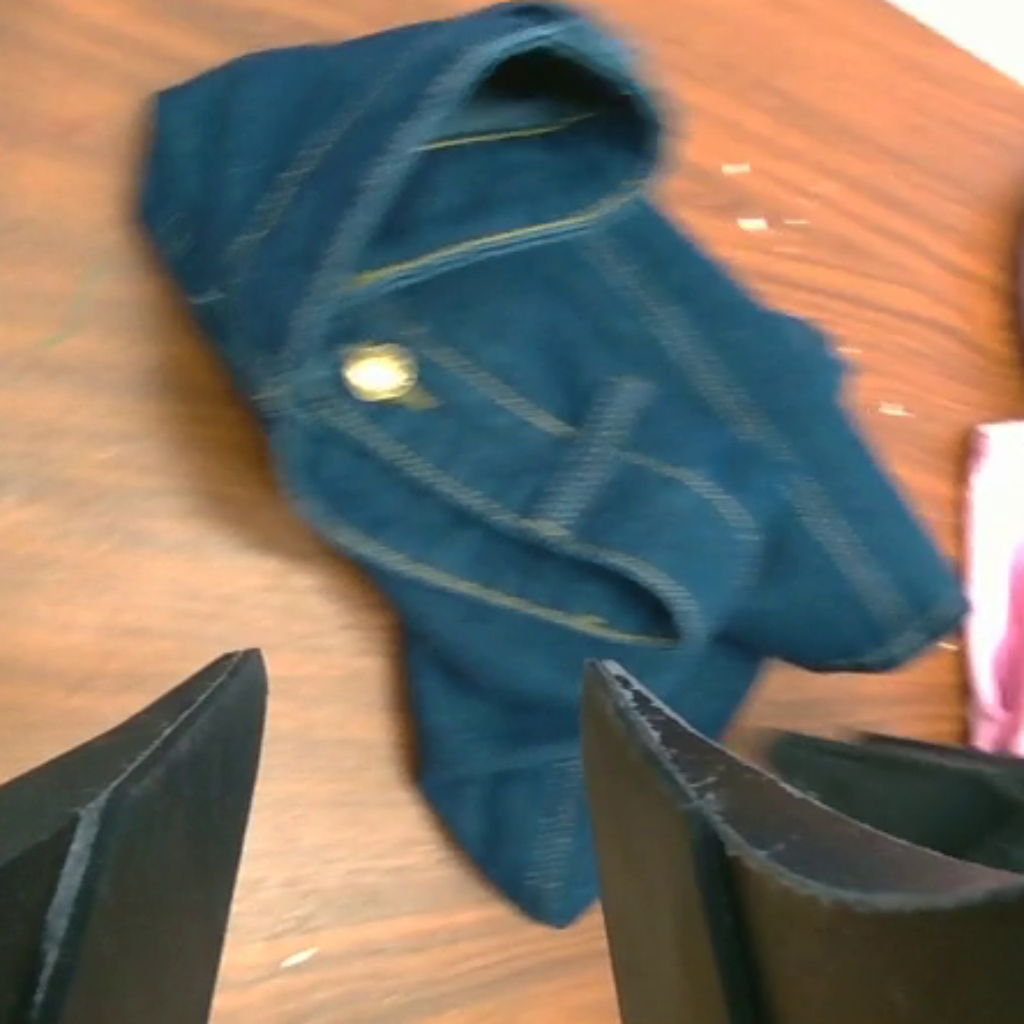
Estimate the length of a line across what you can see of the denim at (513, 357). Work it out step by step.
Physical size ≈ 28.7 cm
Endpoints: (346, 42), (713, 732)
Size in pixels = √((713 - 346)² + (732 - 42)²) = 782 px
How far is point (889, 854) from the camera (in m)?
0.07
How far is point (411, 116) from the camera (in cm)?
21.9
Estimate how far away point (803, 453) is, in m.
0.33
